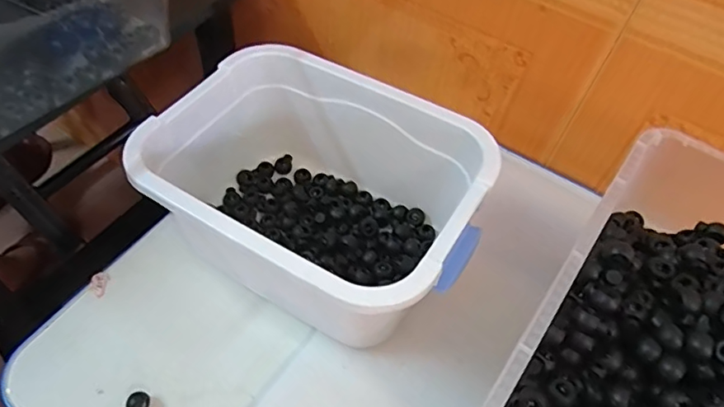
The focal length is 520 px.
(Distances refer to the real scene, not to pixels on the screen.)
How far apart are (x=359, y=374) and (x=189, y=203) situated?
0.623 ft

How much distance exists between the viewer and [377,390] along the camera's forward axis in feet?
1.34

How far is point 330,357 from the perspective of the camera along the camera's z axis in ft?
1.37

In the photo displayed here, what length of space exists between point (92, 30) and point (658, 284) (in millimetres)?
514

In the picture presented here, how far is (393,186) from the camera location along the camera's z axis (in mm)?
515

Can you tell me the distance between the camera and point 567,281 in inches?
12.40

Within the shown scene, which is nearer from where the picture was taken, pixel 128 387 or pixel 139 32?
pixel 128 387

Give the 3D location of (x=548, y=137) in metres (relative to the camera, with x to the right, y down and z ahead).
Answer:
(0.194, -0.069, 0.561)

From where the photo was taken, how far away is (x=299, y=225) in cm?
47.3

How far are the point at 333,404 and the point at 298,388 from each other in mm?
29

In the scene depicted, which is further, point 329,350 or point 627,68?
point 627,68

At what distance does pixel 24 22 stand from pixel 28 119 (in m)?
0.08

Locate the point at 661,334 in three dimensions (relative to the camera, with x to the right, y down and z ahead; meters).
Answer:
(0.175, 0.077, 0.313)

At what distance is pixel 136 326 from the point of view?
1.419 feet

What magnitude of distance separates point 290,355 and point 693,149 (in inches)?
13.38

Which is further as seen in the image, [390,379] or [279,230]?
[279,230]

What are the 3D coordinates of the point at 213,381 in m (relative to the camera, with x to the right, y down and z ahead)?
(-0.118, 0.141, 0.405)

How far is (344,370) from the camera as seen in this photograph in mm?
413

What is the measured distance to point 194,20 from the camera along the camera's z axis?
537 millimetres

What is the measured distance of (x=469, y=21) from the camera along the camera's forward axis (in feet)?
1.71

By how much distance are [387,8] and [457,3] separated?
0.291 ft
